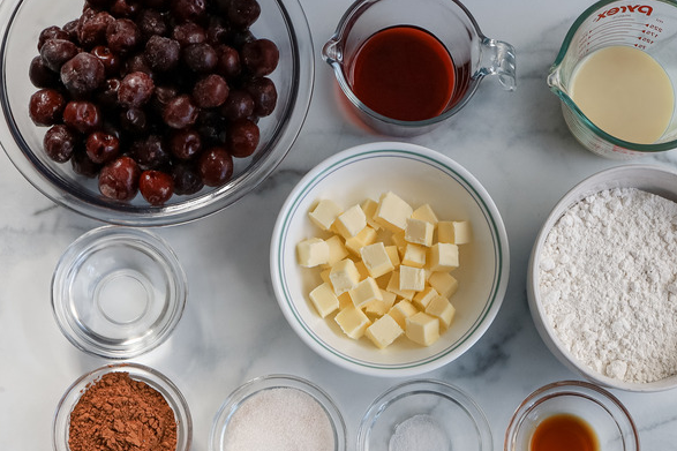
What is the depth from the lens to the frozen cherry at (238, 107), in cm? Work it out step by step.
Edges: (222, 107), (254, 107)
True size parallel to the image plane ≈ 2.0 cm
Size in the image = 254 − 222 = 32 px
Focal length ≈ 1000 px
Distance = focal length × true size / size in the image = 1000 × 2.0 / 32 = 62.5 cm
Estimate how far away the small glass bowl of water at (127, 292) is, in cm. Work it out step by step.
Edges: (50, 292), (187, 292)
True size parallel to the image plane ≈ 9.6 cm
Size in the image = 187 − 50 = 137 px
Distance = focal length × true size / size in the image = 1000 × 9.6 / 137 = 70.1 cm
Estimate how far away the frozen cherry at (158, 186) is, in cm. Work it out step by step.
Edges: (156, 170), (156, 206)
True size parallel to the image plane ≈ 2.2 cm
Size in the image = 206 − 170 = 36 px
Distance = focal length × true size / size in the image = 1000 × 2.2 / 36 = 61.1 cm
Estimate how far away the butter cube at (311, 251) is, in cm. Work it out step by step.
Edges: (296, 252), (330, 252)
True size parallel to the image plane ≈ 2.2 cm
Size in the image = 330 − 296 = 34 px
Distance = focal length × true size / size in the image = 1000 × 2.2 / 34 = 64.7 cm
